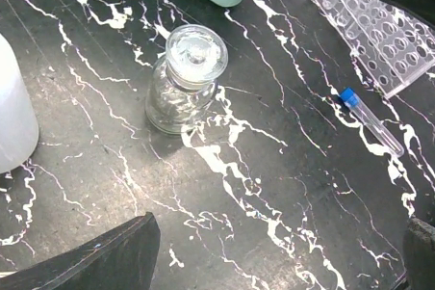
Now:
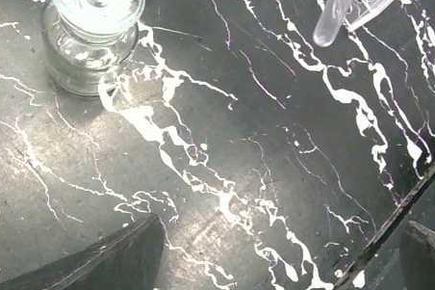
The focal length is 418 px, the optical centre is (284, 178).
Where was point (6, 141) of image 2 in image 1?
[111, 163]
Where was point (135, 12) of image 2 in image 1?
[219, 69]
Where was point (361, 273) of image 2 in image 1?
out of view
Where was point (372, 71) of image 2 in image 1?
[403, 131]
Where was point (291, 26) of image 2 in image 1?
[333, 91]
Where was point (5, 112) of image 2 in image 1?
[113, 142]
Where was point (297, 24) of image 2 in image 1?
[339, 90]
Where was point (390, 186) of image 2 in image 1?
hidden
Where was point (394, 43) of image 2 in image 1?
[422, 109]
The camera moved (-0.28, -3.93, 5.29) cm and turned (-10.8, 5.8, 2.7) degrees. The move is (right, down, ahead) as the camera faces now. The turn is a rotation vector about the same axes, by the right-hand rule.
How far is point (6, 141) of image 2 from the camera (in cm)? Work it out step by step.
Match in image 1: (111, 163)
Lens distortion: small
Without the rotation = (111, 163) rotated by (10.8, -5.8, -2.7) degrees = (52, 90)
Parallax in y = 90 - 141 = -51 px
Pixels from centre = 90 - 178 = -88 px
Depth = (focal length * move down - pixels from centre * move ahead) / parallax = (418 * (-3.93) - (-88) * 5.29) / (-51) = (-1642.74 - (-465.52)) / (-51) = -1177.22 / (-51) = 23.1 cm
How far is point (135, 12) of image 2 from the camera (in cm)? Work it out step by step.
Match in image 1: (219, 69)
Lens distortion: small
Without the rotation = (219, 69) rotated by (10.8, -5.8, -2.7) degrees = (161, -20)
Parallax in y = -20 - 12 = -32 px
Pixels from centre = -20 - 178 = -198 px
Depth = (focal length * move down - pixels from centre * move ahead) / parallax = (418 * (-3.93) - (-198) * 5.29) / (-32) = (-1642.74 - (-1047.42)) / (-32) = -595.32 / (-32) = 18.6 cm
